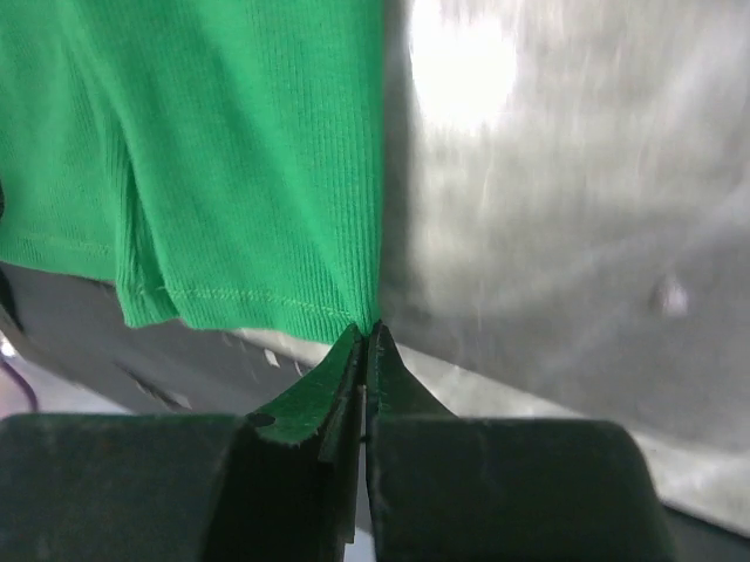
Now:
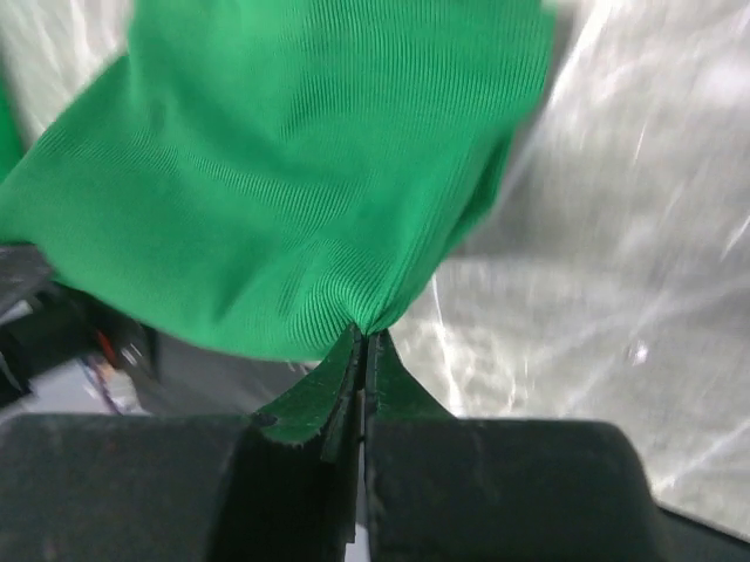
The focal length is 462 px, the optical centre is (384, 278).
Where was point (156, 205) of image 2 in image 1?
out of view
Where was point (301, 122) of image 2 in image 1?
out of view
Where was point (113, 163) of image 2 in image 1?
out of view
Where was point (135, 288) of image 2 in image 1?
out of view
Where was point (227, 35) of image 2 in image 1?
out of view
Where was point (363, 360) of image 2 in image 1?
on the gripper
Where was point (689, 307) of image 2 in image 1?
out of view
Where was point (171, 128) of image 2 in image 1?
out of view
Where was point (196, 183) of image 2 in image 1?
out of view
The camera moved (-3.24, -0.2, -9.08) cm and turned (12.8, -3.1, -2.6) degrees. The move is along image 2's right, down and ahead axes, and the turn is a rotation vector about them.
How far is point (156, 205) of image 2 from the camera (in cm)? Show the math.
In image 1: out of view, so can't triangulate
Depth: about 19.5 cm
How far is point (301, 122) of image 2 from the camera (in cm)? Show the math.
In image 1: out of view, so can't triangulate
Depth: about 19.9 cm
